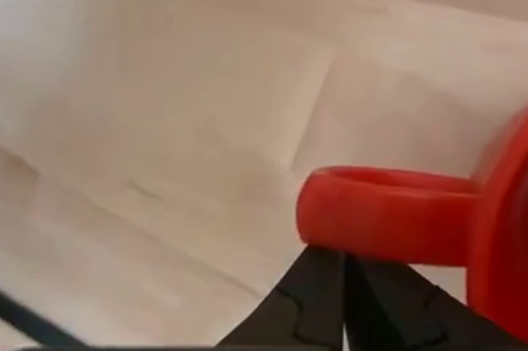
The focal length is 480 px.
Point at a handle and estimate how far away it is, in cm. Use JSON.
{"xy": [388, 214], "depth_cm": 9.0}
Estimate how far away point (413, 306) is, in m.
0.069
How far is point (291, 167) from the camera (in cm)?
16.9
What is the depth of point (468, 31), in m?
0.151
